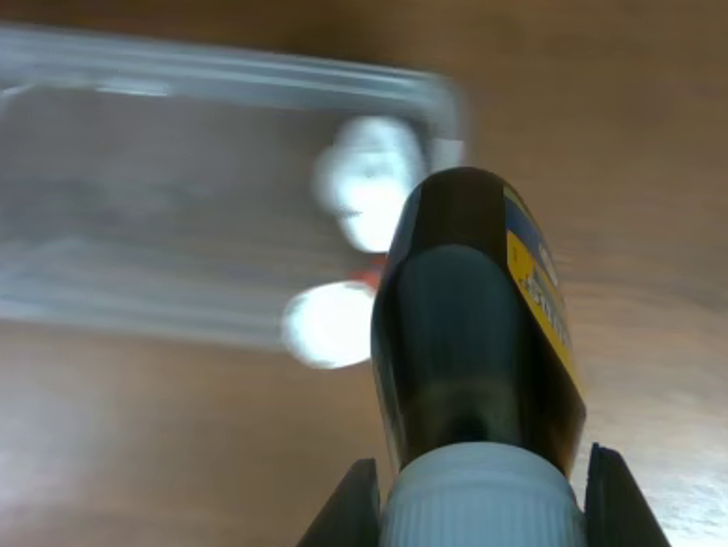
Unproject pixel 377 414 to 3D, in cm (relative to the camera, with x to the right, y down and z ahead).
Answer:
(1.0, 9.2, 40.0)

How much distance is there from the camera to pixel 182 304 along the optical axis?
1.361ft

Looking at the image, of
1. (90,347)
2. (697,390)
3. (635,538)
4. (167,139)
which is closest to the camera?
(635,538)

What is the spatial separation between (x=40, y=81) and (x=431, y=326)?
0.404m

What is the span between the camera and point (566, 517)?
0.225 ft

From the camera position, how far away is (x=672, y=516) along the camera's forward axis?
0.372 metres

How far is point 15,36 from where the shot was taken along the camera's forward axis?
414 millimetres

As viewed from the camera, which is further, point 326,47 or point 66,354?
point 66,354

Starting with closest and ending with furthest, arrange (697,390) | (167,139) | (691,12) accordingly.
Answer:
(691,12) → (697,390) → (167,139)

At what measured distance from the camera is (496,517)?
0.068 metres

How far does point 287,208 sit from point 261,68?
88mm

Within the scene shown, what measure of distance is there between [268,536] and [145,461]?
98mm

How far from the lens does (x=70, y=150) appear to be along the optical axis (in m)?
0.415

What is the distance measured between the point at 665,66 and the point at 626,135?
47 mm

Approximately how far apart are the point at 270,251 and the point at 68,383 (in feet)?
0.549

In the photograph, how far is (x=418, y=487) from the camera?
0.075 meters

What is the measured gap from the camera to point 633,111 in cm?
34.9

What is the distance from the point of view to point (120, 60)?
15.85 inches

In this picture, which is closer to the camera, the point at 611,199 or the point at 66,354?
the point at 611,199

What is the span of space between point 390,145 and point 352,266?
0.123m

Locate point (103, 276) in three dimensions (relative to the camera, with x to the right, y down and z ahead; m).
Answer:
(-0.168, 0.002, 0.422)

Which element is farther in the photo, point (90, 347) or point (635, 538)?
point (90, 347)

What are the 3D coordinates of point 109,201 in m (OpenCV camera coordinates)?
(-0.161, -0.046, 0.414)
